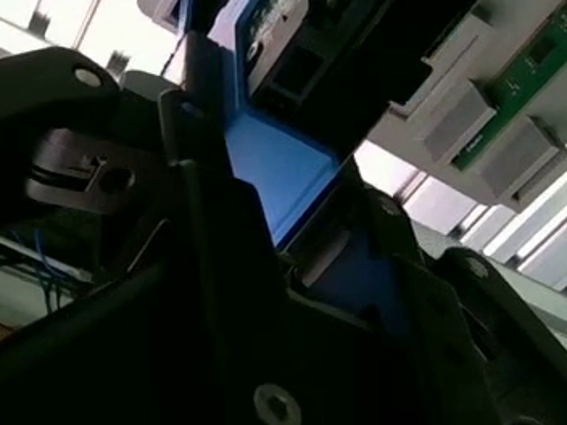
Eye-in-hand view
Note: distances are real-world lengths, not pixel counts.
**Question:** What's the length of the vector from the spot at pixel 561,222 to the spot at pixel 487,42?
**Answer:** Approx. 4.9 inches.

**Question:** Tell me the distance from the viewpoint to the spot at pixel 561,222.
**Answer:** Approx. 13.9 inches.

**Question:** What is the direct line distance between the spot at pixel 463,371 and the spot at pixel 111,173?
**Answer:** Approx. 2.4 inches.

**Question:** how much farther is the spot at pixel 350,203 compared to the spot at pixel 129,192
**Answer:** Approx. 0.9 inches.

